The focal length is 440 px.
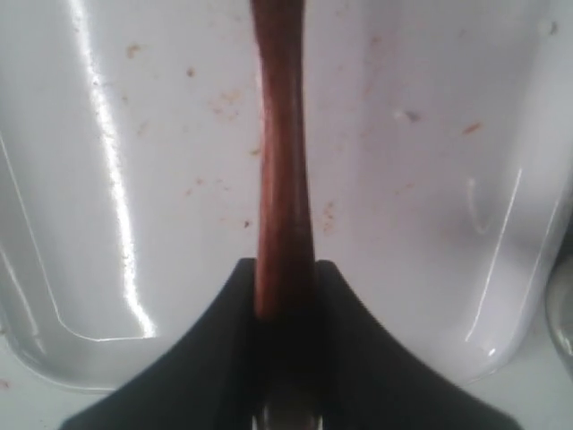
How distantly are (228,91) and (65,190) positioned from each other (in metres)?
0.066

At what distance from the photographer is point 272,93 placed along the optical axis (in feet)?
0.306

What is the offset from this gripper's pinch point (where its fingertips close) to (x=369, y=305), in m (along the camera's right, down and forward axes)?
(0.033, 0.010, 0.050)

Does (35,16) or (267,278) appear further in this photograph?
(35,16)

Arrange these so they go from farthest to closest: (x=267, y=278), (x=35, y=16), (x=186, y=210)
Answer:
(x=186, y=210), (x=35, y=16), (x=267, y=278)

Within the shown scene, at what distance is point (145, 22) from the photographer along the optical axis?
0.129 m

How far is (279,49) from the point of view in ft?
0.301

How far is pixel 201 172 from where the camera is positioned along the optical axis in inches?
5.85

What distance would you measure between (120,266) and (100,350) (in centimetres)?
4.3

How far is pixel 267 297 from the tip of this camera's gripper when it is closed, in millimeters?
27

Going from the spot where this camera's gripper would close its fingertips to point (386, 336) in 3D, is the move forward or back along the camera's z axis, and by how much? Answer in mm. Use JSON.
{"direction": "back", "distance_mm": 31}

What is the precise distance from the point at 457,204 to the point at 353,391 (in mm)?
95

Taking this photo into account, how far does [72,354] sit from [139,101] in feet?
0.364

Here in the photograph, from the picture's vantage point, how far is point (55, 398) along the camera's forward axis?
19.2 centimetres

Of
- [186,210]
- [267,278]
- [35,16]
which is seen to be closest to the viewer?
[267,278]

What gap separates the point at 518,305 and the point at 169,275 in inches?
5.12

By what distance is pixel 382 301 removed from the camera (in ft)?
0.557

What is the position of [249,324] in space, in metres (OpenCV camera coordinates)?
(-0.008, 0.029, 0.100)

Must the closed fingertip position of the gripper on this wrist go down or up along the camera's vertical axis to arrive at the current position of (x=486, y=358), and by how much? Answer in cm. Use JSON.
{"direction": "down", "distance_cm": 3.5}

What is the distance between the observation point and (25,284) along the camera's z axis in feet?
0.548

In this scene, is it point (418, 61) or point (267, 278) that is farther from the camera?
point (418, 61)

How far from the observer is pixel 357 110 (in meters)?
0.139

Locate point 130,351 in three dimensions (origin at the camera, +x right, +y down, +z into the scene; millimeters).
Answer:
(-63, 63, 181)

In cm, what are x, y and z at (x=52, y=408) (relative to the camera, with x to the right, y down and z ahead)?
(-10.2, 9.3, 19.5)

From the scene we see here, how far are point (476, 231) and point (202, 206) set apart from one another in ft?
0.316

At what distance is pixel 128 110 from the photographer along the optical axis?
140 millimetres
